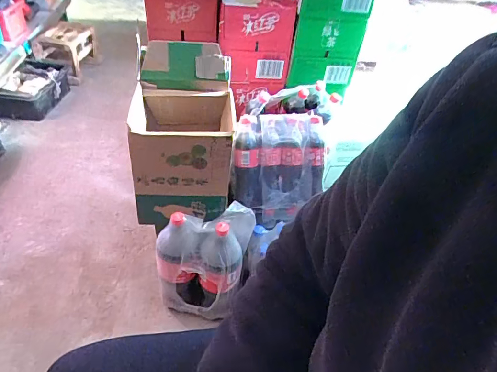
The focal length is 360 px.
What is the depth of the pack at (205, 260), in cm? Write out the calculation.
Endpoints: (223, 211), (223, 317)
Real span ≈ 27.0 cm
Span in pixels = 317 − 211 = 106 px
Distance from the camera = focal length × real span ÷ span in pixels = 360 × 27.0 ÷ 106 = 91.7 cm
